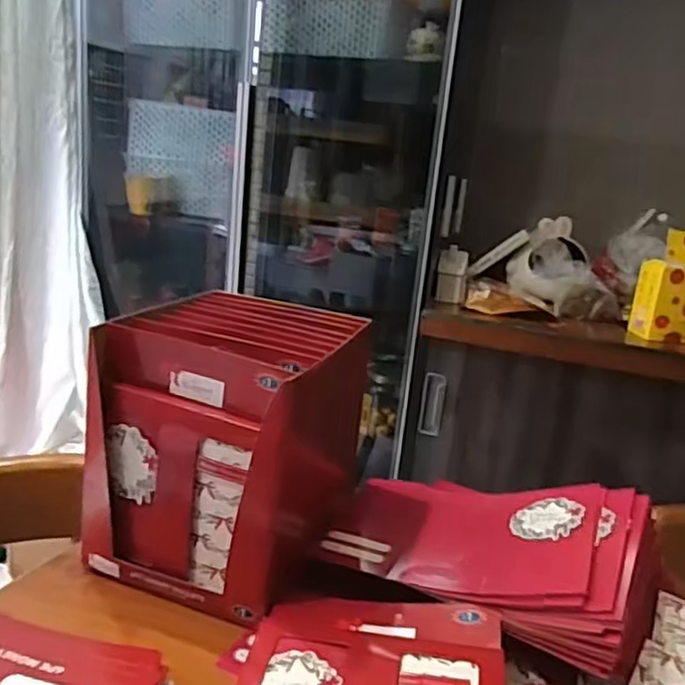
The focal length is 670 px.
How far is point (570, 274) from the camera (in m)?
1.323
